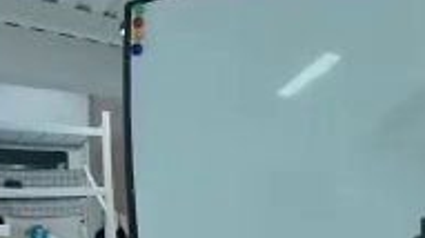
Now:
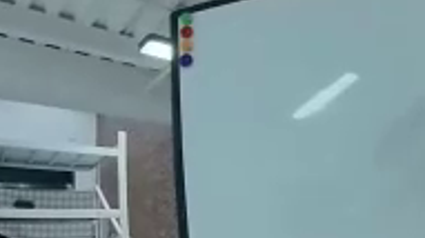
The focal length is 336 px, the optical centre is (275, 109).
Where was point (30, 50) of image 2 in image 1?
[16, 33]
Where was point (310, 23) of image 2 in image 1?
[248, 13]
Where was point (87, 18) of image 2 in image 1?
[70, 1]
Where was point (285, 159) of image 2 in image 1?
[220, 139]
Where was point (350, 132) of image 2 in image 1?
[278, 115]
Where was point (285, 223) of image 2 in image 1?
[218, 198]
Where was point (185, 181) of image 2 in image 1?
[134, 159]
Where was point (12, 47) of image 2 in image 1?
out of view
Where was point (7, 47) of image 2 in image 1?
out of view
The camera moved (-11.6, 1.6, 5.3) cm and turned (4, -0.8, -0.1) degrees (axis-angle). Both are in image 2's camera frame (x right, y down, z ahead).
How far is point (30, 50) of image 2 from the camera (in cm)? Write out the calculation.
In image 1: (16, 33)
Lens distortion: too large to triangulate
Estimated depth ≈ 242.6 cm
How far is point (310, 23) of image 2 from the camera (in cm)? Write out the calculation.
In image 1: (248, 13)
Lens distortion: small
Without the rotation = (248, 13) rotated by (-4, 0.8, 0.1) degrees = (253, 38)
Shift in x = 253 − 310 = -57 px
Pixels from centre = 253 − 275 = -22 px
Depth = (focal length × move right − pixels from centre × move ahead) ÷ shift = (336 × (-11.6) − (-22) × 5.3) ÷ (-57) = (-3897.6 − (-116.6)) ÷ (-57) = -3781 ÷ (-57) = 66.3 cm
